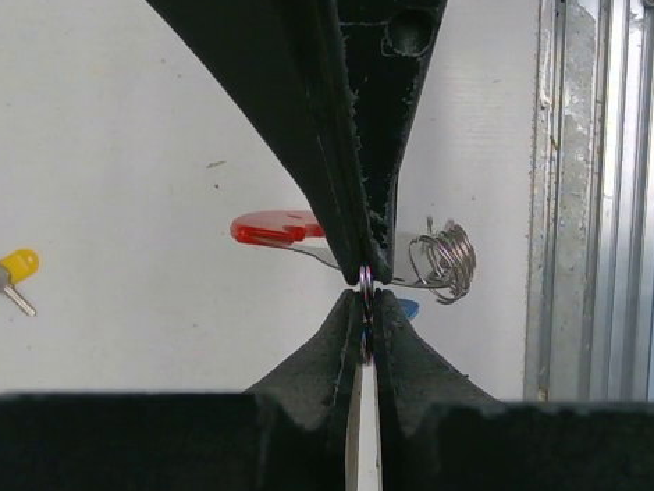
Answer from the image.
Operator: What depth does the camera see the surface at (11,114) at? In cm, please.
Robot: Maybe 44.2 cm.
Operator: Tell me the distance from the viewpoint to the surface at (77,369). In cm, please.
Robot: That's 46.2 cm.
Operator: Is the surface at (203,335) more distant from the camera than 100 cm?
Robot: no
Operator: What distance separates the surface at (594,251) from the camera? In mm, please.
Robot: It's about 376 mm away.
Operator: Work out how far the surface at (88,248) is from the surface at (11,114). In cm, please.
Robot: Straight line: 12.0 cm.
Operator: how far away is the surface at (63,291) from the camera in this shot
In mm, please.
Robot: I'd estimate 455 mm.
